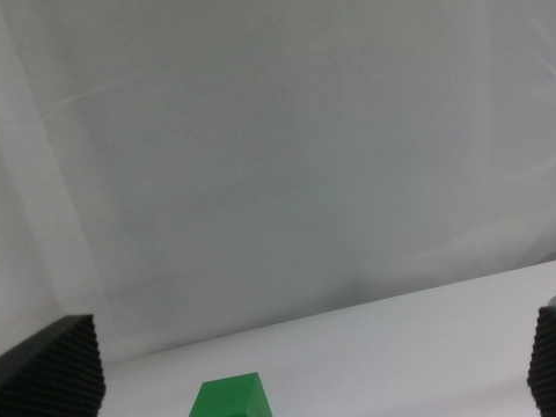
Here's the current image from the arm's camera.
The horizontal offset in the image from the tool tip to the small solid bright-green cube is 2.3in to the left.
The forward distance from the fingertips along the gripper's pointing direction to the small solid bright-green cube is 9.3in.
